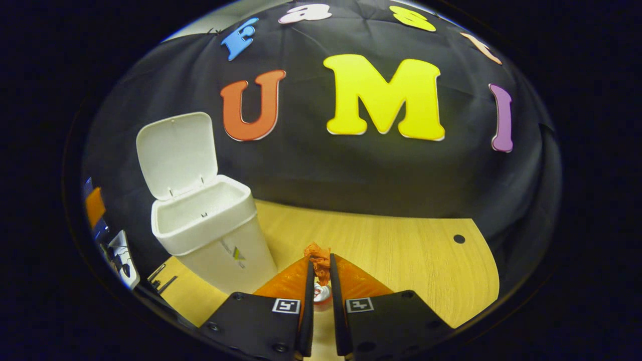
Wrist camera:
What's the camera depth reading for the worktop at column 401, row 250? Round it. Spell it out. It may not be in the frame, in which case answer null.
Forty-six centimetres.
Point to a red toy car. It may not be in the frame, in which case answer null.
null
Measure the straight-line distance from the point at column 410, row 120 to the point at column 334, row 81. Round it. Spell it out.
Twenty-nine centimetres.
